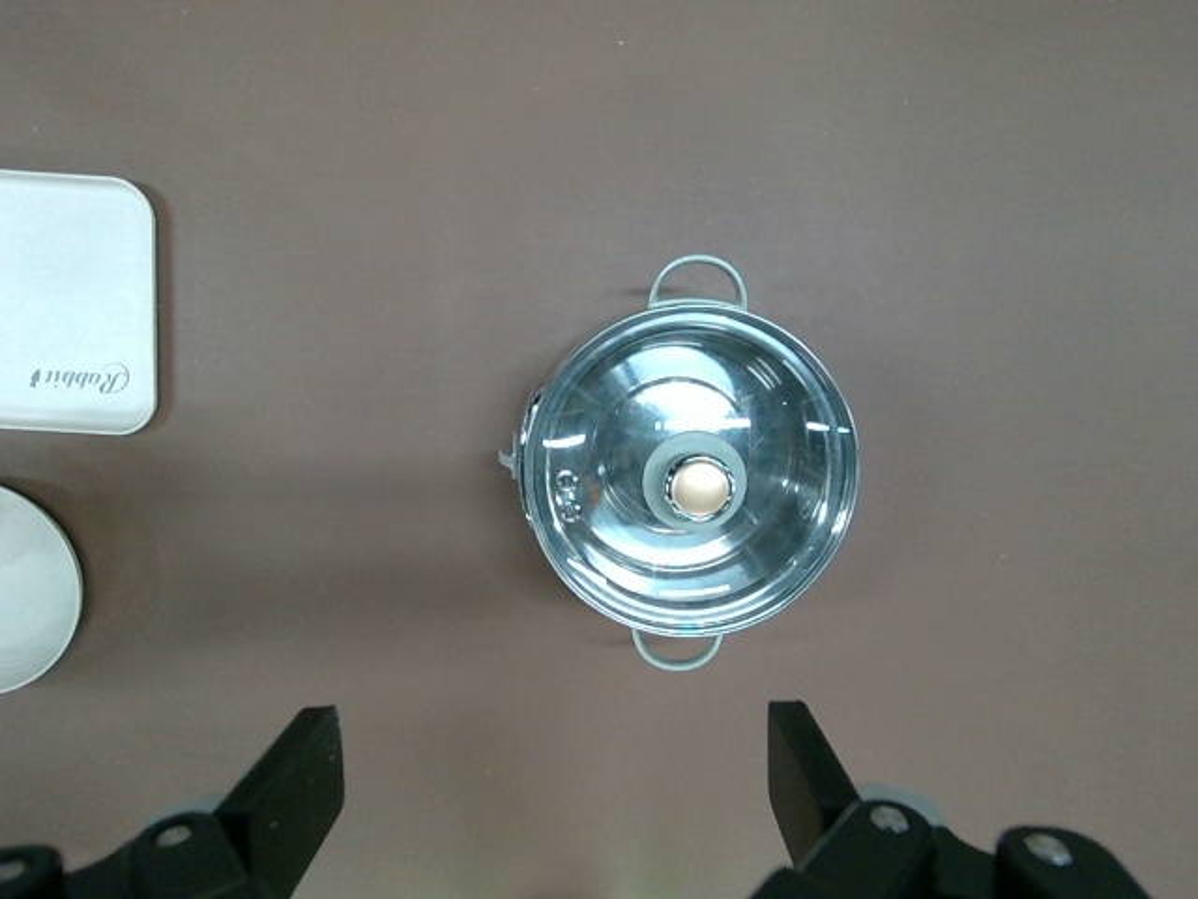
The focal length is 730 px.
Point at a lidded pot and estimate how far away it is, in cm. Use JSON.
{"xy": [689, 486], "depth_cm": 46.8}
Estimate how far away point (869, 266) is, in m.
0.632
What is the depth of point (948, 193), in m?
0.624
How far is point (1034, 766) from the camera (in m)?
0.693
